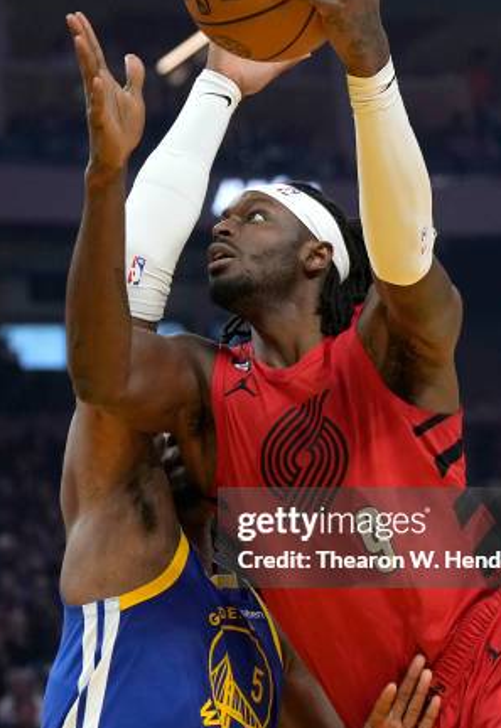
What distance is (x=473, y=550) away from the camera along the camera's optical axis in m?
4.26

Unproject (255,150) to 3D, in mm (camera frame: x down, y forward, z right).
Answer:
(-2771, 21959, 66)

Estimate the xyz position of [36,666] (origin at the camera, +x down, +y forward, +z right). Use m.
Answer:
(2.64, 14.81, -1.87)

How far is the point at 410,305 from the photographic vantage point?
3.94 metres

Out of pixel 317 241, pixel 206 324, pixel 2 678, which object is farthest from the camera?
pixel 206 324

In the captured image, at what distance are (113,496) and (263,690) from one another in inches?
26.5

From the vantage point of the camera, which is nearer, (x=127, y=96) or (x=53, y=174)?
(x=127, y=96)

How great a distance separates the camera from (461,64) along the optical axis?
81.4ft

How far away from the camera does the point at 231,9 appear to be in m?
4.01

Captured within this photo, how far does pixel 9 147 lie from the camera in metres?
21.0

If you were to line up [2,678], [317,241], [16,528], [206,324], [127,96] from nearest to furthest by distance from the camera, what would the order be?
[127,96], [317,241], [2,678], [16,528], [206,324]

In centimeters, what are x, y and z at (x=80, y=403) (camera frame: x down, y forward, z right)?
(10, 408, -41)

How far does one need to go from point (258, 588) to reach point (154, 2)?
66.8ft

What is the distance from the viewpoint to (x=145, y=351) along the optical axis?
13.3 ft

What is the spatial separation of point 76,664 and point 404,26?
21.3 m

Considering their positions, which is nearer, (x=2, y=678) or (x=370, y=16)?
(x=370, y=16)

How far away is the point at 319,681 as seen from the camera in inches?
173

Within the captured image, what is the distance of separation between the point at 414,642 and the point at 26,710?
972 cm

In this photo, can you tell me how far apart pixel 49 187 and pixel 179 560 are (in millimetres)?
16911

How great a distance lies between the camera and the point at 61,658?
4068mm

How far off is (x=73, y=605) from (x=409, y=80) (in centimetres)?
2109

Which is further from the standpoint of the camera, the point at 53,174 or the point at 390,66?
the point at 53,174

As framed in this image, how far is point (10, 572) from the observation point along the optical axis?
17.2 metres
